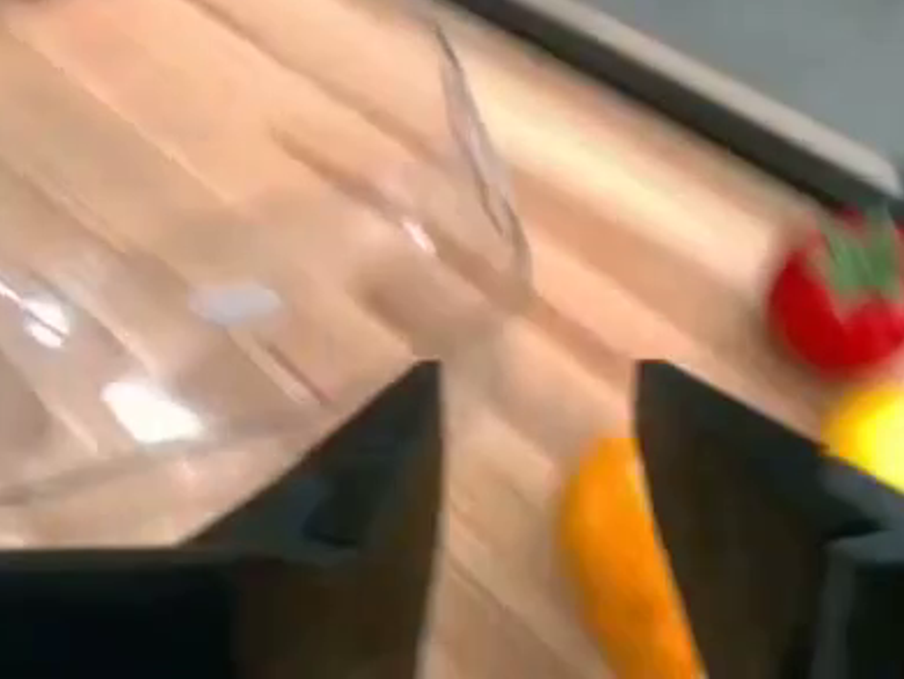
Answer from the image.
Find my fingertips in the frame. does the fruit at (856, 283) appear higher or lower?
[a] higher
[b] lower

a

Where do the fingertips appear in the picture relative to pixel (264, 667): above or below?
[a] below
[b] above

b

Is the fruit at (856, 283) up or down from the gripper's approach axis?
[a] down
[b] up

a

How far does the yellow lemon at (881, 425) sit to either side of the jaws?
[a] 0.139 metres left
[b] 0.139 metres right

b

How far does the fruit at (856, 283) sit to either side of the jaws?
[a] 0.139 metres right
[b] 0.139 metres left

a

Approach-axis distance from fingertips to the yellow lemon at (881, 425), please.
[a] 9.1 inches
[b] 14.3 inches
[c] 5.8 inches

c

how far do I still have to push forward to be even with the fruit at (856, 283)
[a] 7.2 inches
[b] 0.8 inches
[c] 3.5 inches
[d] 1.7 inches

a

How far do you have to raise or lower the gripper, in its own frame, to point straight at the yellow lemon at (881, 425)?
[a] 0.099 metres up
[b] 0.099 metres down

b

